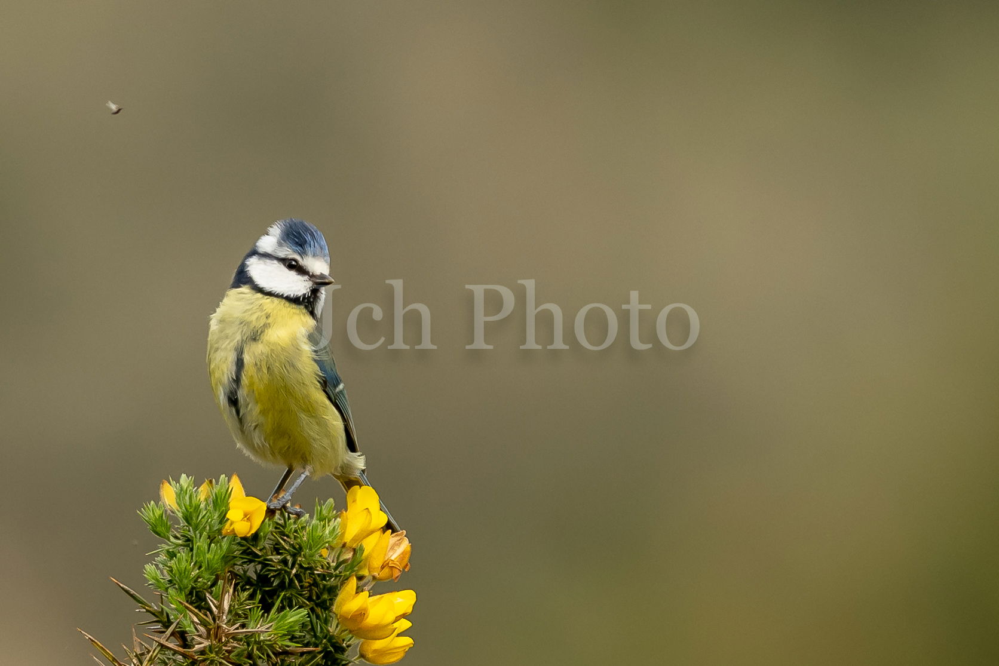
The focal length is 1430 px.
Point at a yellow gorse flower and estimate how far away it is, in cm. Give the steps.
Location: (371, 610)
Edge pixels: (333, 609), (411, 611)
Size in the image = sqrt((411 - 333)^2 + (611 - 609)^2) = 78 px
Actual size: about 2.4 cm
Depth = focal length * actual size / size in the image = 1430 * 2.4 / 78 = 44.0 cm
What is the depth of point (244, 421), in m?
0.577
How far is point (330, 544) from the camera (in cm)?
44.4
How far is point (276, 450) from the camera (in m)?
0.581
